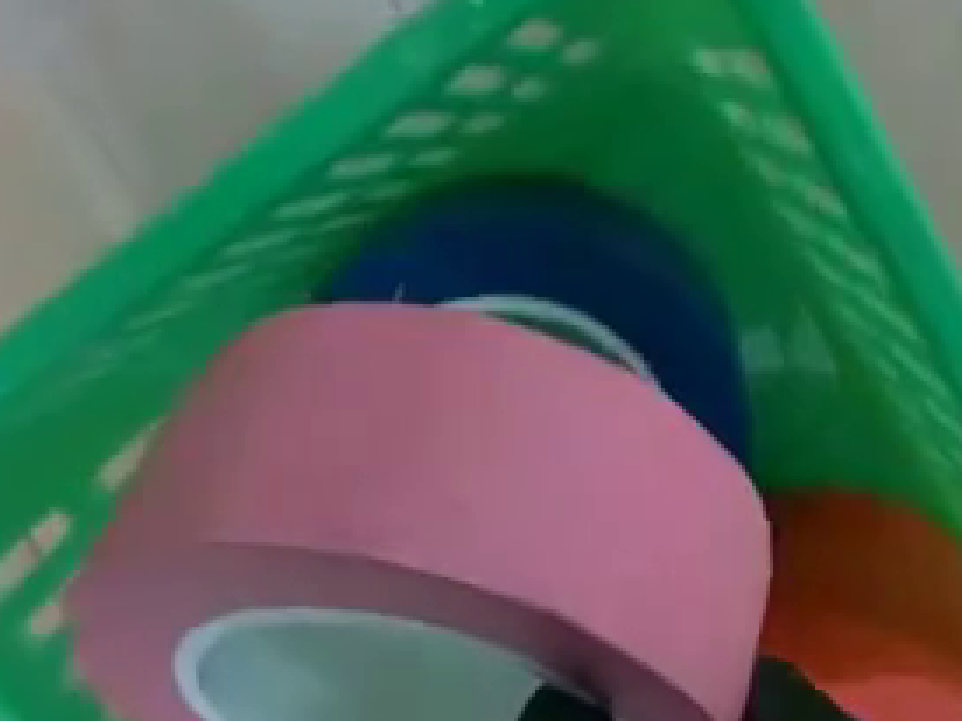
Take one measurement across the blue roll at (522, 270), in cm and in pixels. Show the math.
True span: about 4.9 cm
Edges: (390, 221), (737, 352)
Span in the image = sqrt((737 - 390)^2 + (352 - 221)^2) = 371 px
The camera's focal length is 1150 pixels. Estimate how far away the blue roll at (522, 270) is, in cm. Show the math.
Distance from the camera = focal length * true span / span in the image = 1150 * 4.9 / 371 = 15.2 cm
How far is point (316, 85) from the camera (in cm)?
15.0
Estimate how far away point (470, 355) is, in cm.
9.6
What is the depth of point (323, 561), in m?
0.088
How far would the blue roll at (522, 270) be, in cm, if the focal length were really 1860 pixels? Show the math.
Distance from the camera = focal length * true span / span in the image = 1860 * 4.9 / 371 = 24.6 cm
